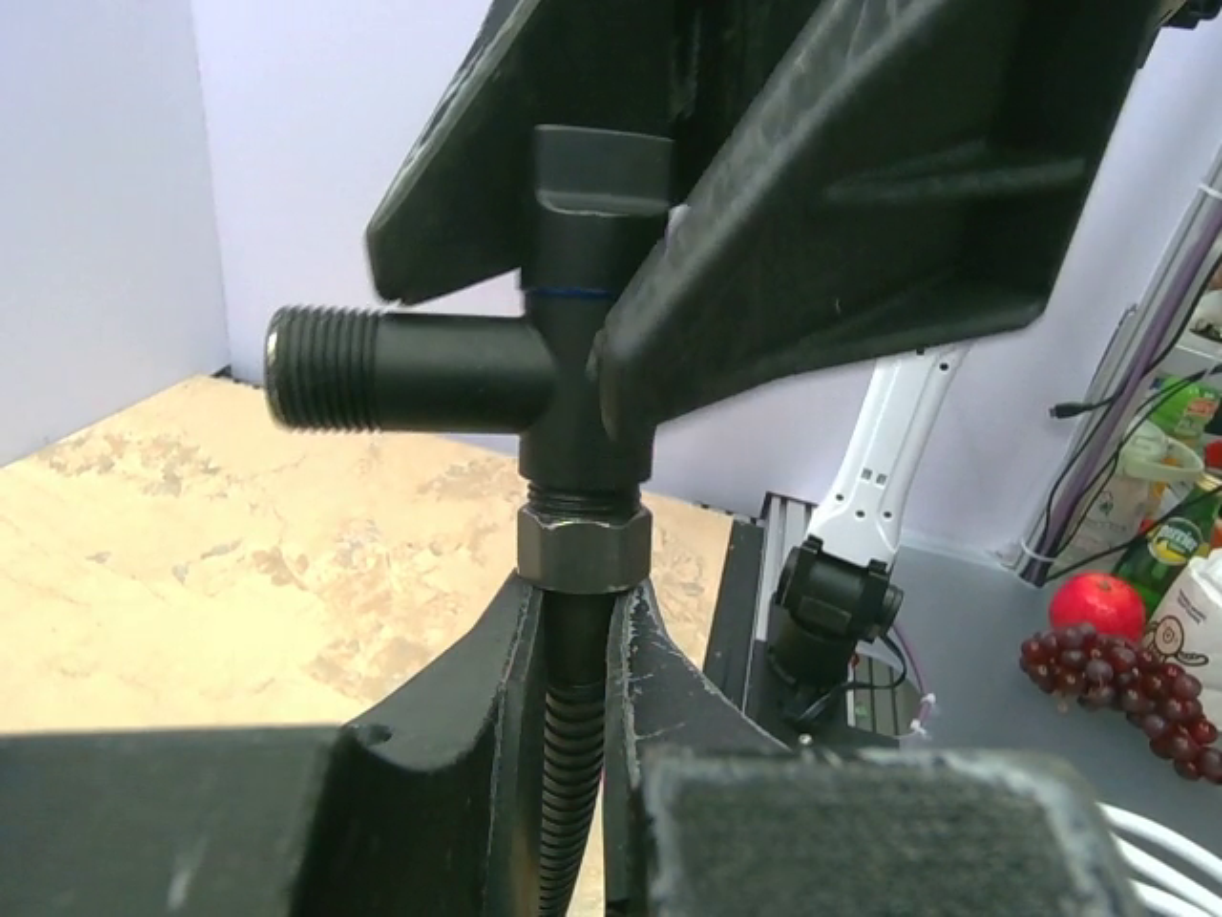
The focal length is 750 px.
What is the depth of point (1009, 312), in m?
0.12
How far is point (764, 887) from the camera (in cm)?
2.9
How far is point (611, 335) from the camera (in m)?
0.09
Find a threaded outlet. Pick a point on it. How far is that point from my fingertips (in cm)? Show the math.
Where the fingertips would meet: pixel (581, 588), depth: about 14.8 cm
Threaded outlet: pixel (319, 348), depth: about 11.2 cm
Forward = object depth - fingertip depth = 11.2 - 14.8 = -3.6 cm
Right of the fingertips: about -3.8 cm
Down from the fingertips: about -4.2 cm
Total distance = sqrt(forward^2 + right^2 + down^2) = sqrt((-3.6)^2 + (-3.8)^2 + (-4.2)^2) = 6.7 cm
